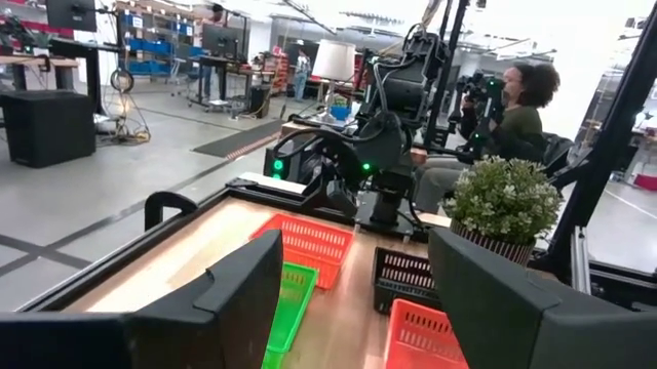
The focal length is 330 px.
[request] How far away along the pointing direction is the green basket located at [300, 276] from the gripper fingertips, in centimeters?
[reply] Still 29.8 cm.
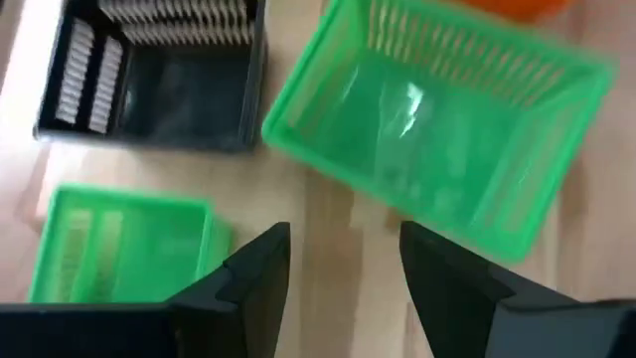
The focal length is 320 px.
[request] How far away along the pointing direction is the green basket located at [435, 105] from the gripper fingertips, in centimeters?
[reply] Still 14.0 cm.
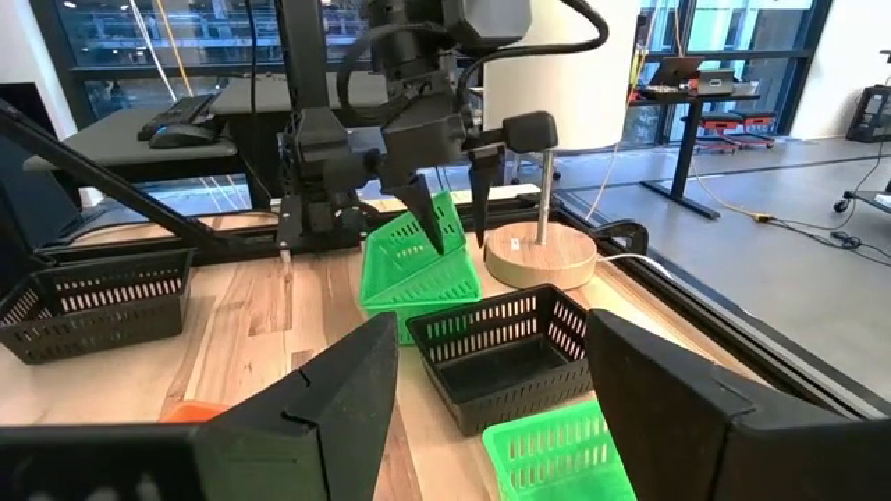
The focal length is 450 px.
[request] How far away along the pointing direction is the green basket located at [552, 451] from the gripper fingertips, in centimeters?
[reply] Still 14.0 cm.
